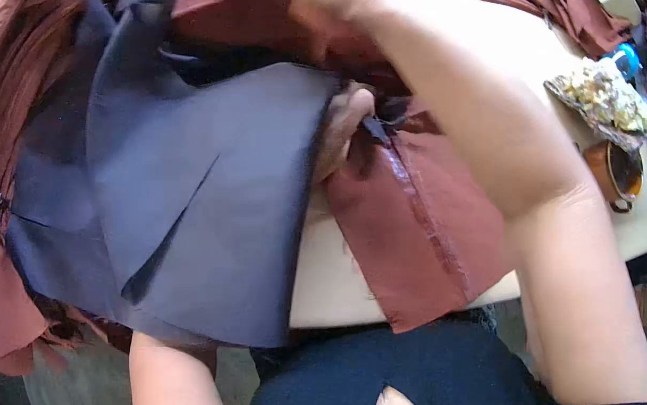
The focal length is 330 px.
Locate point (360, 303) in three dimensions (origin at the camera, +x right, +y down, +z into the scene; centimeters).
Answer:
(3.5, 9.7, 30.2)

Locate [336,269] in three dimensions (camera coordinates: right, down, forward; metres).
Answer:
(0.012, 0.064, 0.304)

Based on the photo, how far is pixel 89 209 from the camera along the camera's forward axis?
0.831ft

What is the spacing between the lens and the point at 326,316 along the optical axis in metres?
0.300

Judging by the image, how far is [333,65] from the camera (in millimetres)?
291

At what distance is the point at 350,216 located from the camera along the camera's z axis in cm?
30.9

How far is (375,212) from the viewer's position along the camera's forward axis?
0.308 m

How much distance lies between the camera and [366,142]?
316 mm

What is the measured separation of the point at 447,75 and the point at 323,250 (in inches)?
7.57

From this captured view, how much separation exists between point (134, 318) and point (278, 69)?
260 millimetres

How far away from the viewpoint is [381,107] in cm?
30.7

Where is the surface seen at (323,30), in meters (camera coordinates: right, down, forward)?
(-0.001, -0.145, 0.250)

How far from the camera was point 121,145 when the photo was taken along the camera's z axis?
0.260 metres

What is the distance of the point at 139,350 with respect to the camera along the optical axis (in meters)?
0.229

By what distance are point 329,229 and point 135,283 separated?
0.613 ft
